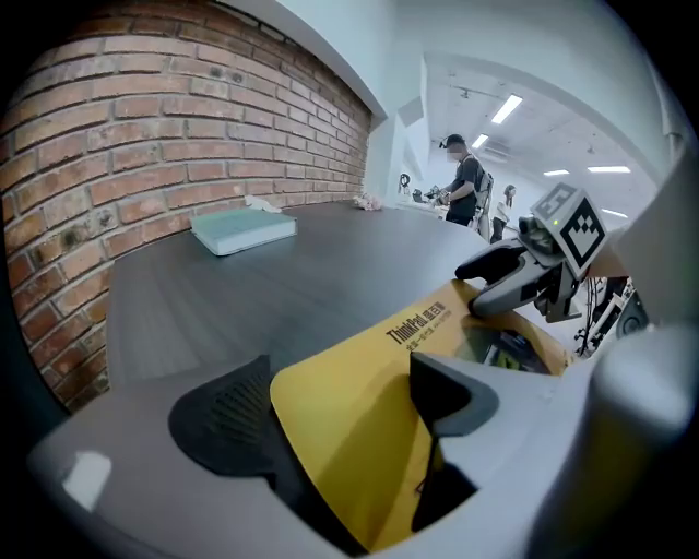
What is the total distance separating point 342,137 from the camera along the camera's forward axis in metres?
0.794

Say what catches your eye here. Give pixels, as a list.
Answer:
- person [468, 186]

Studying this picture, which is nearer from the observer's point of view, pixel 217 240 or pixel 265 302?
pixel 265 302

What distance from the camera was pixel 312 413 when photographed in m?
0.078

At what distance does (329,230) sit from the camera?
0.391 metres

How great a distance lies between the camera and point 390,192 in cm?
131.1

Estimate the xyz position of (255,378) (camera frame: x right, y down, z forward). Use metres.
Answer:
(-0.042, 0.047, 0.063)

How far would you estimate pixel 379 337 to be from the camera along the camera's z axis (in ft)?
0.436

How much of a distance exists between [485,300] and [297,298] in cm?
19.9

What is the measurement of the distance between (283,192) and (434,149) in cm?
569.4

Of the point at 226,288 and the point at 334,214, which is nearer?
the point at 226,288

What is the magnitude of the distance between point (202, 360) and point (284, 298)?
95mm

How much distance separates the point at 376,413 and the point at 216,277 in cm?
22.6

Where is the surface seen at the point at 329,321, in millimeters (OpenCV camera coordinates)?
(-16, 41, 147)

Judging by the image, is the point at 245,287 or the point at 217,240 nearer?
the point at 245,287

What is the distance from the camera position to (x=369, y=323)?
0.487ft

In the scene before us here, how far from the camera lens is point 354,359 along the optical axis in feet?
0.372

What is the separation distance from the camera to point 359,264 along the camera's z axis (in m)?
0.250
